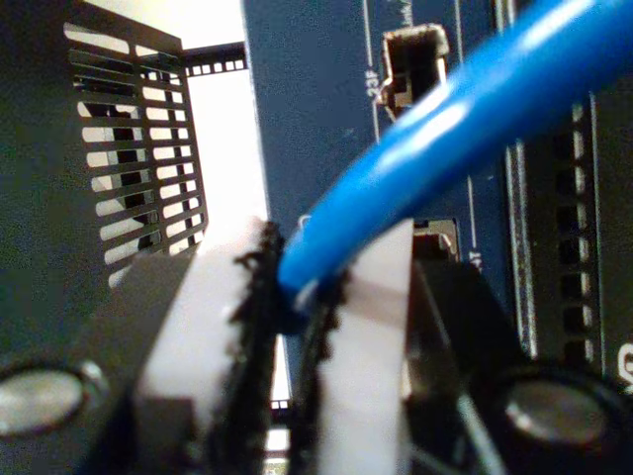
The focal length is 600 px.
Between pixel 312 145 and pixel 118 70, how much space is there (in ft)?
1.125

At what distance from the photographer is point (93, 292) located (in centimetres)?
34.9

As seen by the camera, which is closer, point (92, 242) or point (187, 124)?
point (92, 242)

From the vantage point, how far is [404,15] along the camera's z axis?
111 mm

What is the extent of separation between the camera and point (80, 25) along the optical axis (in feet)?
1.176

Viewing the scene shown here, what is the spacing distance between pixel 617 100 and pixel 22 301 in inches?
10.93

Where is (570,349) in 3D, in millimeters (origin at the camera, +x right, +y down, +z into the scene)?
(44, 20, 107)

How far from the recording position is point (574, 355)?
107mm

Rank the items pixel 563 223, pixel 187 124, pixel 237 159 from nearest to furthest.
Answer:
pixel 563 223
pixel 187 124
pixel 237 159

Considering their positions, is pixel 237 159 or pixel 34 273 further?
pixel 237 159

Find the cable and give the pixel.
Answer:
(445, 148)

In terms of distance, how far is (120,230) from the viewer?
1.283 ft

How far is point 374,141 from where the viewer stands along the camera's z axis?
0.380 ft

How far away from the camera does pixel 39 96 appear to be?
0.314 m

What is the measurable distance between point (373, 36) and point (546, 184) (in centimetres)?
4.1

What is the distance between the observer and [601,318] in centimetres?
10.4

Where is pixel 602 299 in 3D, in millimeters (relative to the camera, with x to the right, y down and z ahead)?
(47, 11, 103)
